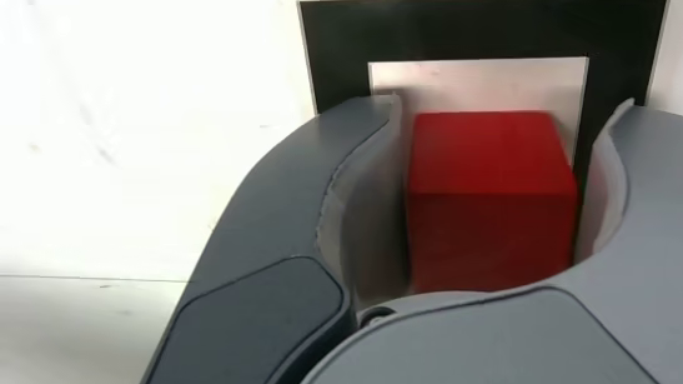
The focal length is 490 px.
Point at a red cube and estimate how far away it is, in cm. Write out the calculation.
Pixel: (492, 189)
Endpoints: (407, 203), (576, 199)
Size in the image = sqrt((576 - 407)^2 + (203 - 199)^2) = 169 px
Real size: about 3.9 cm
Distance = focal length * real size / size in the image = 490 * 3.9 / 169 = 11.3 cm
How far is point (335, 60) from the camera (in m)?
0.142
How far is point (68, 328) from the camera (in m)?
0.222
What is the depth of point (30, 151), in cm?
17.0
